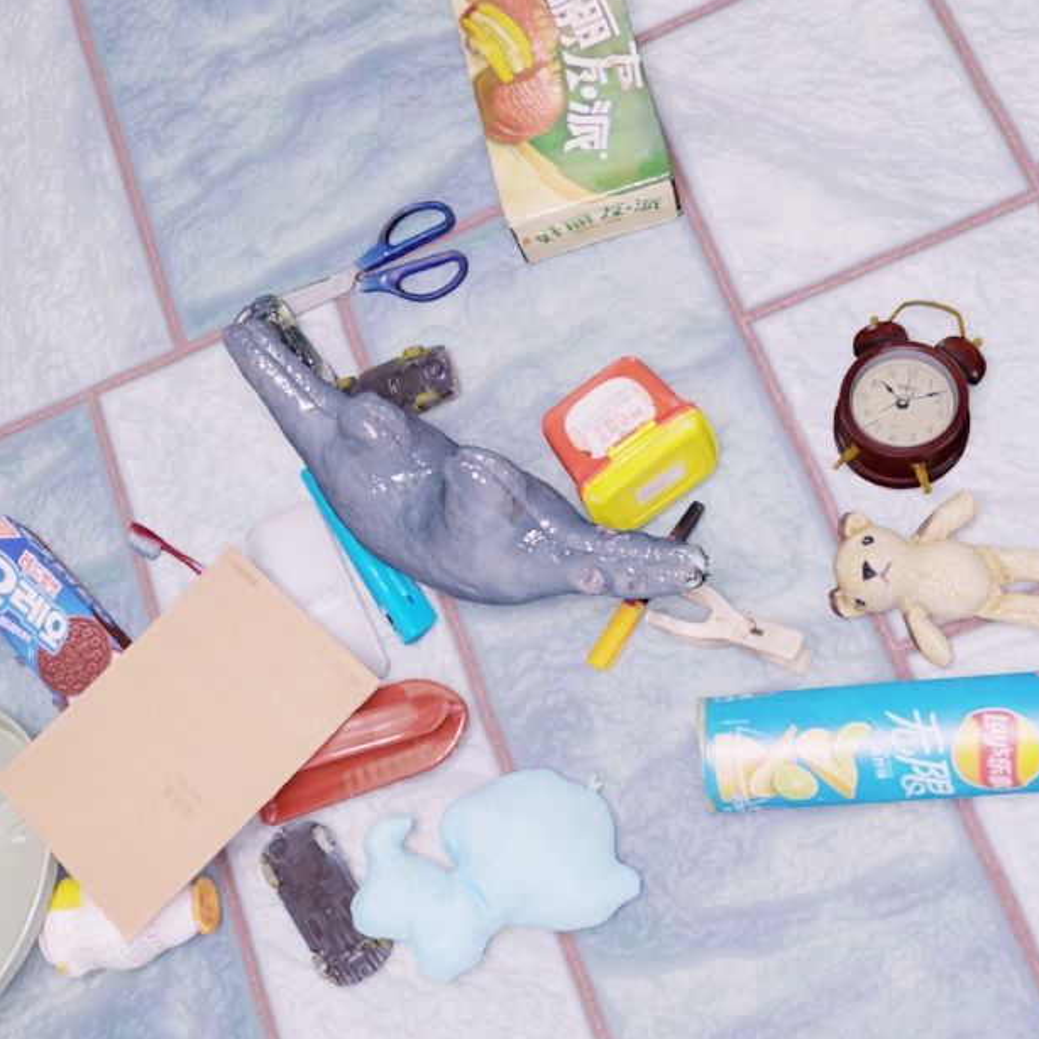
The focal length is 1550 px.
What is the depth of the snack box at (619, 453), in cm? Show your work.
Edge pixels: (580, 503), (701, 412)
Physical size parallel to the image plane ~ 9.4 cm
Size in pixels = sqrt((701 - 580)**2 + (503 - 412)**2) = 151 px
Distance = focal length * physical size / size in pixels = 1550 * 9.4 / 151 = 96.5 cm
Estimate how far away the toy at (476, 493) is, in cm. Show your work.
Edge pixels: (224, 336), (703, 582)
Physical size parallel to the image plane ~ 33.2 cm
Size in pixels = sqrt((703 - 224)**2 + (582 - 336)**2) = 538 px
Distance = focal length * physical size / size in pixels = 1550 * 33.2 / 538 = 95.7 cm
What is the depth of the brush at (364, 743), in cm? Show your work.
Edge pixels: (259, 812), (463, 736)
Physical size parallel to the image plane ~ 13.5 cm
Size in pixels = sqrt((463 - 259)**2 + (812 - 736)**2) = 218 px
Distance = focal length * physical size / size in pixels = 1550 * 13.5 / 218 = 96.0 cm
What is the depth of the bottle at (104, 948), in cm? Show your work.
Edge pixels: (41, 926), (220, 924)
Physical size parallel to the image plane ~ 11.2 cm
Size in pixels = sqrt((220 - 41)**2 + (926 - 924)**2) = 179 px
Distance = focal length * physical size / size in pixels = 1550 * 11.2 / 179 = 97.0 cm
